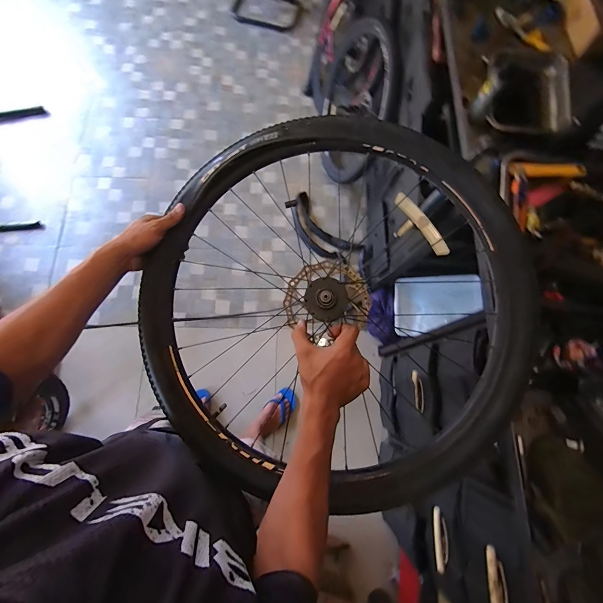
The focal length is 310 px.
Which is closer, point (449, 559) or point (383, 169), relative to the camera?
point (449, 559)

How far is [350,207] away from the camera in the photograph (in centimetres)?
166.3

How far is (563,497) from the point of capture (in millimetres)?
500

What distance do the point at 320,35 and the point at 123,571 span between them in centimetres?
228.3

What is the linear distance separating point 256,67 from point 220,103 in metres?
0.451

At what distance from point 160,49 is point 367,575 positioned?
2995mm

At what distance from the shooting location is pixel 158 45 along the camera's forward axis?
1945mm

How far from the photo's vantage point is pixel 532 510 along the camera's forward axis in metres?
0.521

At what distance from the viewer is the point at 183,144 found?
5.746ft

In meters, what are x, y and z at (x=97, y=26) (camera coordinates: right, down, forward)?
(-1.271, -1.712, 1.930)

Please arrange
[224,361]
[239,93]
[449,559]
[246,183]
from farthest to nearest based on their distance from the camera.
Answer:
[239,93] > [246,183] > [224,361] > [449,559]

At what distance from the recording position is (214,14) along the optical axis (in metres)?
2.056

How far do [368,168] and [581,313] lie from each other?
1.137 meters

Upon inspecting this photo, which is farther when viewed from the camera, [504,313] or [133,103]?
[133,103]

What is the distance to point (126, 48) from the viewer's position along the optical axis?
180.0 centimetres

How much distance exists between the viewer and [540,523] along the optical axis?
50.7cm

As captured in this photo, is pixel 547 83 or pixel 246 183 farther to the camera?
pixel 246 183

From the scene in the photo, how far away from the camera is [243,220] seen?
1604 mm

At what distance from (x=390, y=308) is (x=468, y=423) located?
3.168ft

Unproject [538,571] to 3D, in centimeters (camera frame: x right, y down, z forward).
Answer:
(39.2, 44.6, 51.4)

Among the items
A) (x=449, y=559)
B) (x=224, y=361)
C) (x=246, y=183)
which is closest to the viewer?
(x=449, y=559)

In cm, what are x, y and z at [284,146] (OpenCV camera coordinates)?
(-3.0, -26.9, 54.0)

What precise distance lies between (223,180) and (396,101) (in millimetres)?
960
